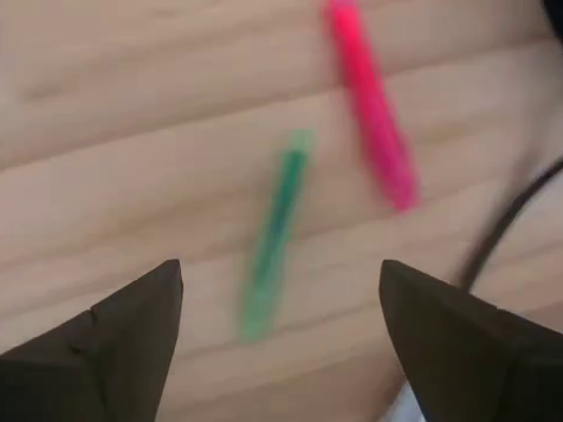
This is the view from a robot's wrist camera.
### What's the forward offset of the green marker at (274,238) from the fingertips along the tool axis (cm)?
Approximately 4.8 cm

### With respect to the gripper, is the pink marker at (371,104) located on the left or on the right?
Right

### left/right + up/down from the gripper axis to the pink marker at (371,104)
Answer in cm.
3.9 cm to the right / 4.2 cm up

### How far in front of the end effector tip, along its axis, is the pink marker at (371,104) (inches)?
Approximately 2.4 in

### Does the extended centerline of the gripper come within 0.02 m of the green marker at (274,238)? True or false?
True

